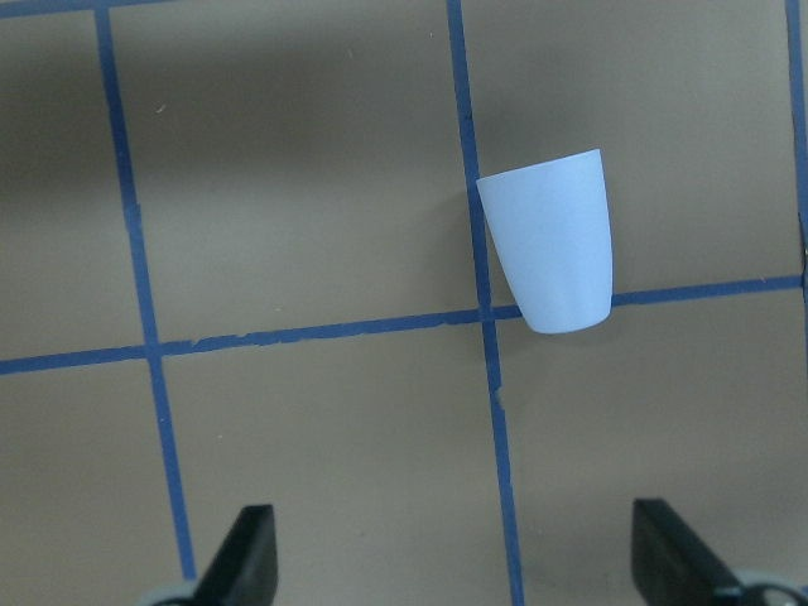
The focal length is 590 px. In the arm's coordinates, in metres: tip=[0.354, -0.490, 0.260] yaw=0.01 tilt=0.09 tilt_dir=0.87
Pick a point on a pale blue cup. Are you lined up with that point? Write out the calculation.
Pale blue cup: pixel (546, 208)
Spot straight below the gripper: (405, 373)
Gap right in the image ≈ 0.081 m
Gap up in the image ≈ 0.106 m
Image right, in the arm's axes = (cos(yaw), sin(yaw)) = (cos(0.01), sin(0.01)) = (1.000, 0.010)
Image up, in the arm's axes = (-sin(yaw), cos(yaw)) = (-0.010, 1.000)
Move = gap right × image right + gap up × image up = 0.081 × (1.000, 0.010) + 0.106 × (-0.010, 1.000) = (0.080, 0.107) m
Goal = tip + move = (0.354, -0.490) + (0.080, 0.107) = (0.434, -0.383) m
Length of the move = √(0.080² + 0.107²) = 0.134 m
Lined up (within 0.02 m)? 0.134 ≥ 0.02, so no
